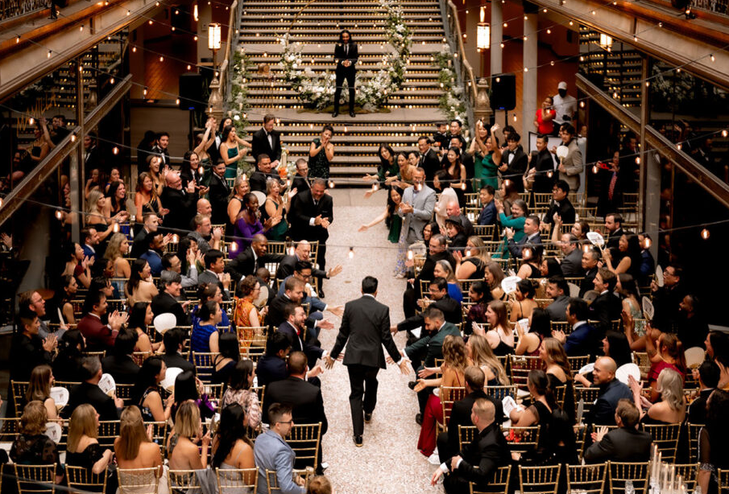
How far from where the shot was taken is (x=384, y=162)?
17.0m

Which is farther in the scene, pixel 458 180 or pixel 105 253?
pixel 458 180

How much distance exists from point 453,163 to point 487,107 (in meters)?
4.73

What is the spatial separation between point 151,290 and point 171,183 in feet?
9.37

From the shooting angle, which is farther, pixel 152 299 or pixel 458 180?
pixel 458 180

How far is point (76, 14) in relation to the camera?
14688 millimetres

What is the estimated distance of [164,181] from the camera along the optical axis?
1546cm

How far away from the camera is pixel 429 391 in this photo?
11337mm

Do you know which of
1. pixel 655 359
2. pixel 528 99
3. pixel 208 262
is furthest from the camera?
pixel 528 99

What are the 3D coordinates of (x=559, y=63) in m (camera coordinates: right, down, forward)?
(5.39, -5.09, 30.78)

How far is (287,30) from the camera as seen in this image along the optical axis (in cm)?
2458

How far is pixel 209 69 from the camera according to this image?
2481cm

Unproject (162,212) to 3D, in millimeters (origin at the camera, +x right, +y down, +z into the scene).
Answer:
(-2709, -470, 14984)

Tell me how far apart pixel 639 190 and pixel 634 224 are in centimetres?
51

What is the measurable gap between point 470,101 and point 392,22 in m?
2.56

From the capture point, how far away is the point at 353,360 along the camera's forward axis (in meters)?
11.0

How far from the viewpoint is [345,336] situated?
11.1 meters

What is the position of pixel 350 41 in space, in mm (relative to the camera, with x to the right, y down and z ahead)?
(-269, -3816, 20671)

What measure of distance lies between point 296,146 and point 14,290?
9.04 m

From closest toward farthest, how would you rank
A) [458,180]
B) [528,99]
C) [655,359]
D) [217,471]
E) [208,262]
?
[217,471] < [655,359] < [208,262] < [458,180] < [528,99]

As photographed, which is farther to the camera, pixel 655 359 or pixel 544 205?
pixel 544 205

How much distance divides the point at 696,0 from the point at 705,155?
1.83 meters

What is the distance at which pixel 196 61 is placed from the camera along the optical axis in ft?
107
